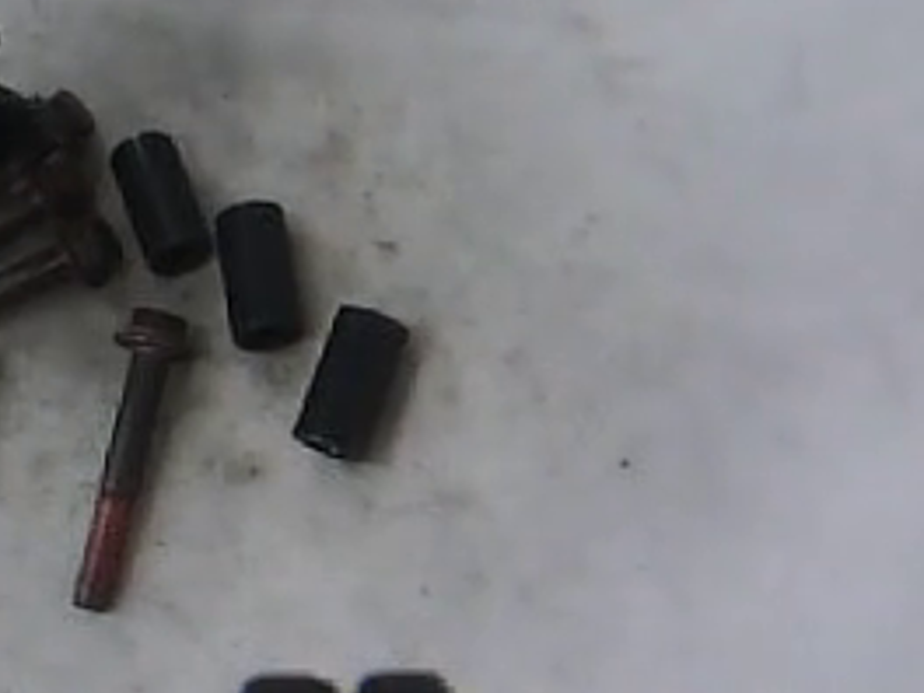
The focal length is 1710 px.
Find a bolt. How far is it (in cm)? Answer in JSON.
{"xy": [159, 344], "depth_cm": 42.1}
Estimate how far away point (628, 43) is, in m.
0.419
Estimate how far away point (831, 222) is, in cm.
38.6
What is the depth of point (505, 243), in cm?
41.2
